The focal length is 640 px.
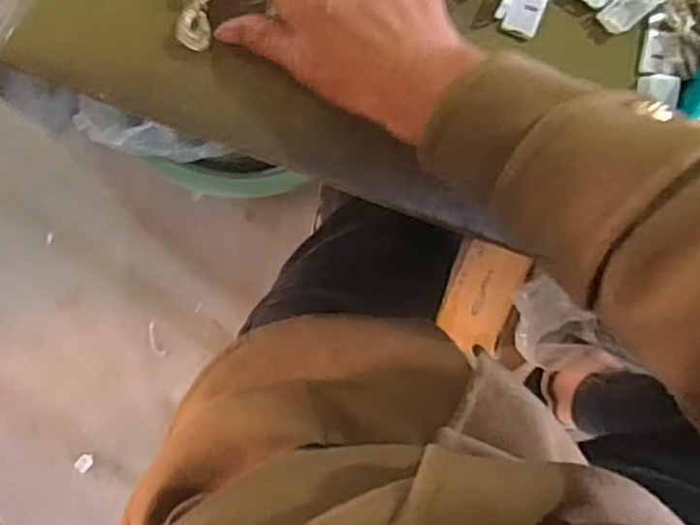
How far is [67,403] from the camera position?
102.9 centimetres

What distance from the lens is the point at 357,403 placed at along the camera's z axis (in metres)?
0.41

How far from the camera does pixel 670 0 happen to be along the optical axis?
412 mm

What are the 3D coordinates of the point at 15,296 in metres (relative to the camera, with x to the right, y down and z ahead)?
(-0.565, 0.059, 1.007)

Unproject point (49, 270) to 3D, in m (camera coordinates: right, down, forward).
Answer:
(-0.512, 0.015, 1.022)

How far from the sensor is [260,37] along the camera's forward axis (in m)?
0.35

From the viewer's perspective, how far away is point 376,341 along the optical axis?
0.51 meters

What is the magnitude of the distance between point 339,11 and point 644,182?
15.8cm

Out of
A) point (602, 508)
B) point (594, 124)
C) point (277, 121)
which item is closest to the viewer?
point (594, 124)

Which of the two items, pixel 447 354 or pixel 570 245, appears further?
pixel 447 354

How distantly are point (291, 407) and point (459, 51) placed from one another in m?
0.24

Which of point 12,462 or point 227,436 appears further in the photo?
point 12,462

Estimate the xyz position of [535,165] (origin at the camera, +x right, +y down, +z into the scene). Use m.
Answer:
(0.076, -0.043, 0.294)

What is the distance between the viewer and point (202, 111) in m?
0.37

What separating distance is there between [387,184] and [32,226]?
0.83m

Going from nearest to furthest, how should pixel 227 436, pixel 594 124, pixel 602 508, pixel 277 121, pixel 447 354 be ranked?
1. pixel 594 124
2. pixel 602 508
3. pixel 277 121
4. pixel 227 436
5. pixel 447 354

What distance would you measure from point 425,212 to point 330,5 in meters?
0.14

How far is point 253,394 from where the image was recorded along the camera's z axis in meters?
0.44

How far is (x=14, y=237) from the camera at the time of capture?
3.270 feet

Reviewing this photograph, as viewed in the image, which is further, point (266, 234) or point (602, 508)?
point (266, 234)

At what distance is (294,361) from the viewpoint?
514mm

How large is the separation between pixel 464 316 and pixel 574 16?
0.65 metres

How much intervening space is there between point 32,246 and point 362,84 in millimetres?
867
